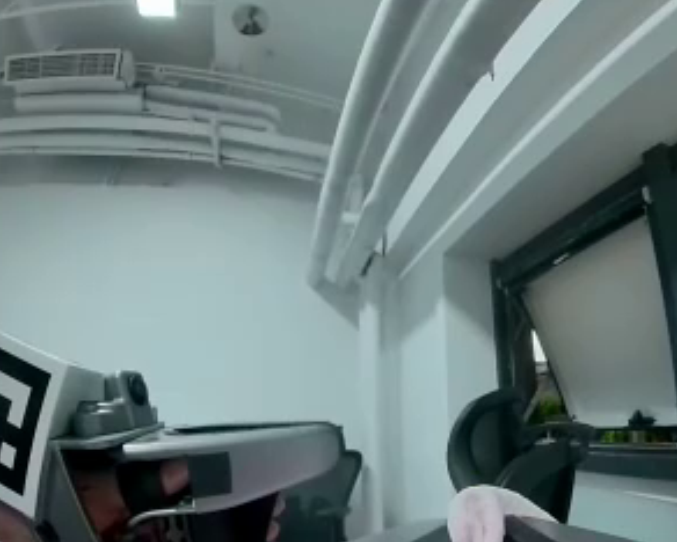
How much distance separates the camera from the surface at (413, 260)? Answer: 2.02 m
Let me know the depth of the surface at (490, 174). Answer: 1.25 m
Please tell me the depth of the surface at (460, 441) as seen from the camera. Answer: 0.45 m
Depth estimate for the surface at (172, 309), please. Answer: 2.31 m
Guess how far the surface at (659, 123) is from the lens. Answer: 0.65 m
what is distance of the surface at (300, 223) to the camera Answer: 2.67 m
